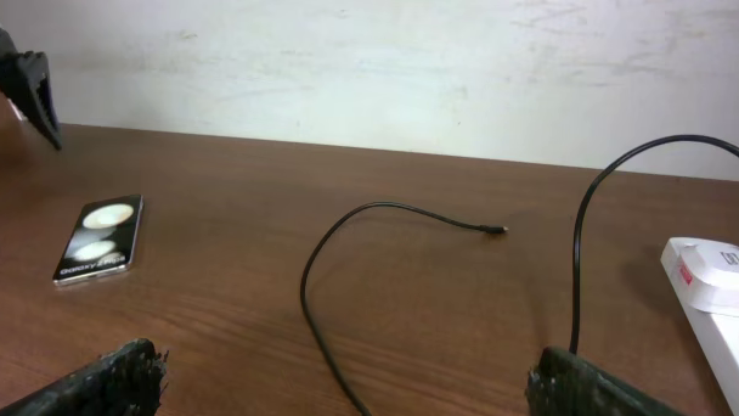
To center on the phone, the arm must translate left.
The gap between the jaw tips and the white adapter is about 317 mm.
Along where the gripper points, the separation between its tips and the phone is 286 mm.
